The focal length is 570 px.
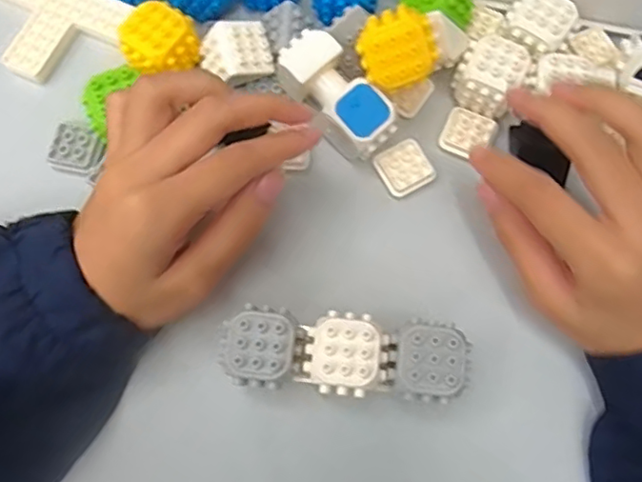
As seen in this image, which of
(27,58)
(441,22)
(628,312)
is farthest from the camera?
(27,58)

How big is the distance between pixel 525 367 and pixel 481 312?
34 millimetres

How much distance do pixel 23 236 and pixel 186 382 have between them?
0.10m

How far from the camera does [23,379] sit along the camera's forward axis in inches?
9.78

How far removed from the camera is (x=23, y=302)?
0.25 metres

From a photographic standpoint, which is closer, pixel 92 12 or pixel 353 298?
pixel 353 298

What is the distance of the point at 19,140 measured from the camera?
0.35 m

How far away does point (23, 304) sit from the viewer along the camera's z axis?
0.25 metres

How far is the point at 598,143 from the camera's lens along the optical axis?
229mm

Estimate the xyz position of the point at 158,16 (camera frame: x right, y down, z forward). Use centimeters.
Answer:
(-8.6, -11.9, 30.3)

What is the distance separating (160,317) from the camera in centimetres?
25.7

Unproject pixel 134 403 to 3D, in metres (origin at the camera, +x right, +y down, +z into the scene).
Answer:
(-0.093, 0.082, 0.288)

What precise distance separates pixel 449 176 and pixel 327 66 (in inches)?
3.53

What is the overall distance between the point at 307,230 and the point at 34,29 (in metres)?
0.20

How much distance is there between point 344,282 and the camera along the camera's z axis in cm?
30.6

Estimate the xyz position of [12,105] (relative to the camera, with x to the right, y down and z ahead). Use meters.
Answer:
(-0.186, -0.082, 0.348)

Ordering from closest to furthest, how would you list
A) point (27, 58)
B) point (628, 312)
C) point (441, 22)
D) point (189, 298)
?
1. point (628, 312)
2. point (189, 298)
3. point (441, 22)
4. point (27, 58)

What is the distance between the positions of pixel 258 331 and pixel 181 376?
0.06 m

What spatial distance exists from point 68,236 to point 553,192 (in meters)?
0.21

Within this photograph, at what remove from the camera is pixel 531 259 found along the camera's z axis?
0.26m

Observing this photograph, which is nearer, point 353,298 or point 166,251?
point 166,251

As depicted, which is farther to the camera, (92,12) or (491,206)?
(92,12)

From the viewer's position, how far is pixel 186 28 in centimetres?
30.5
